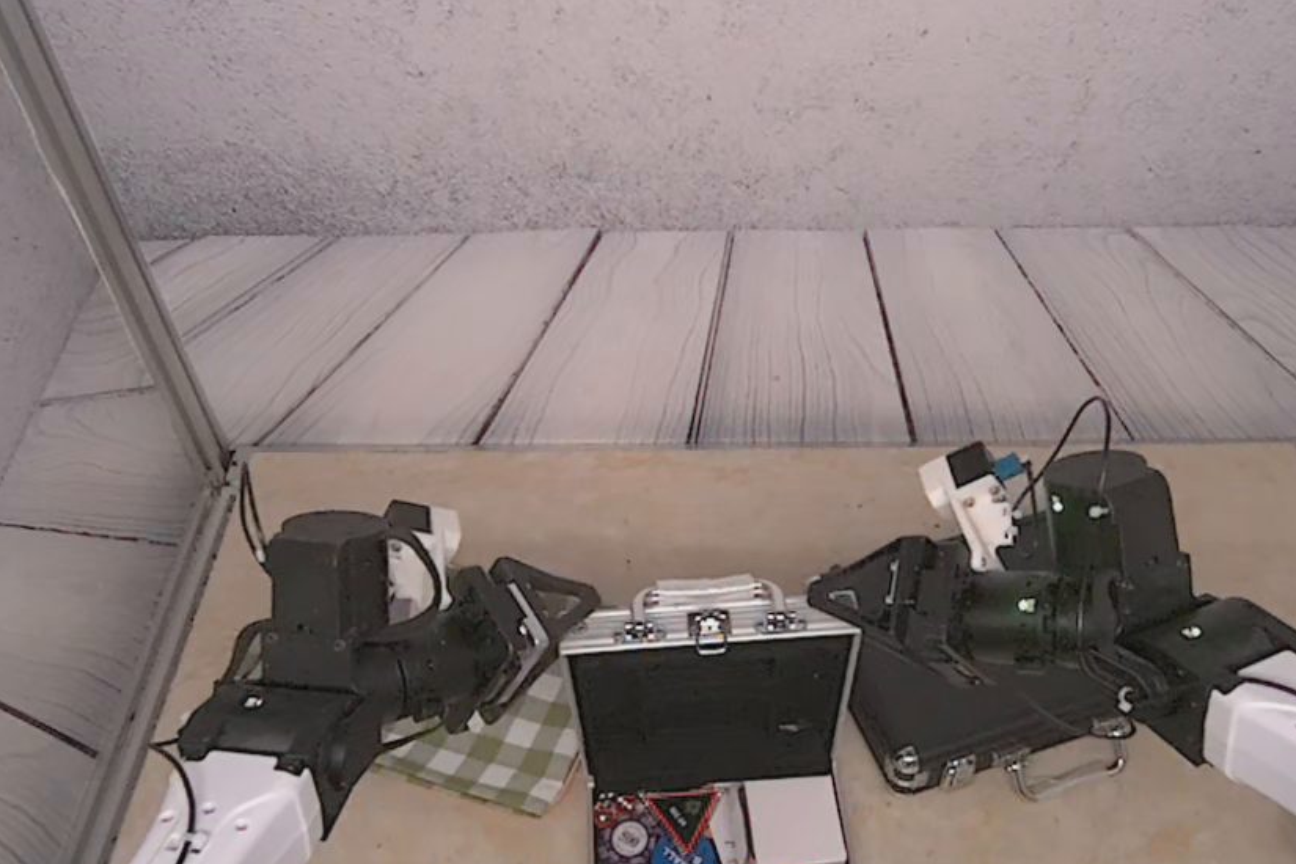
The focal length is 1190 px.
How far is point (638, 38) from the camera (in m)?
0.944
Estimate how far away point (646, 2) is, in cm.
92.3
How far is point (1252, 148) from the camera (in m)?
1.019
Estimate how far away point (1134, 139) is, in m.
1.006
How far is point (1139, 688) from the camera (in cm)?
61.1
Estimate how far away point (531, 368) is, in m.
1.190
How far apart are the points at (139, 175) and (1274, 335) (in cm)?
106.8
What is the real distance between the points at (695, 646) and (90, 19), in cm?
68.2
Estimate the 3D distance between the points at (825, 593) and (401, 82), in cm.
56.8
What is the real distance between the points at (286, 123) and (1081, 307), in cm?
74.0
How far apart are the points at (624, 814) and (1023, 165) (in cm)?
64.5
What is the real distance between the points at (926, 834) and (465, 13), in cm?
74.5
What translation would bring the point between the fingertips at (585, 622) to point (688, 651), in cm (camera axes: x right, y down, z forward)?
7.0, 1.8, -1.1
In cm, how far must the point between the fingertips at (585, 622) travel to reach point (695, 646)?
7.7
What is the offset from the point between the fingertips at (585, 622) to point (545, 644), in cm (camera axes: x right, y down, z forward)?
-1.4, 0.7, -9.2
